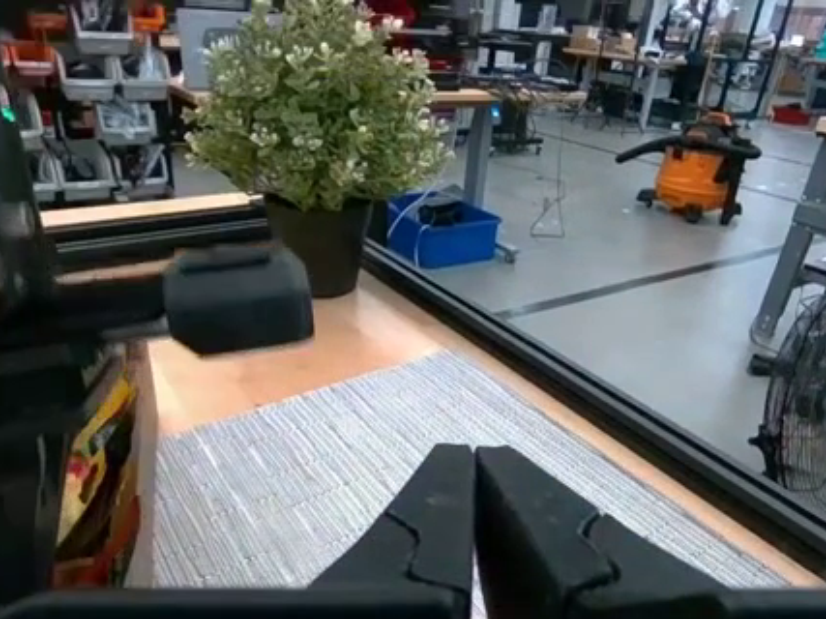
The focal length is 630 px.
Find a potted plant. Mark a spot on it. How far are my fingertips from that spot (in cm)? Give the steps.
Where the fingertips would meet: at (470, 459), depth ≈ 10.9 cm
Potted plant: at (314, 126), depth ≈ 40.2 cm
Forward = object depth - fingertip depth = 40.2 - 10.9 = 29.3 cm
Right of the fingertips ≈ -7.1 cm
Down from the fingertips ≈ -16.4 cm
Distance = √(forward² + right² + down²) = √(29.3² + (-7.1)² + (-16.4)²) = 34.3 cm
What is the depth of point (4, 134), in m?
0.148
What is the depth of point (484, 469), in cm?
9.1
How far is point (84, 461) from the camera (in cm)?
21.0
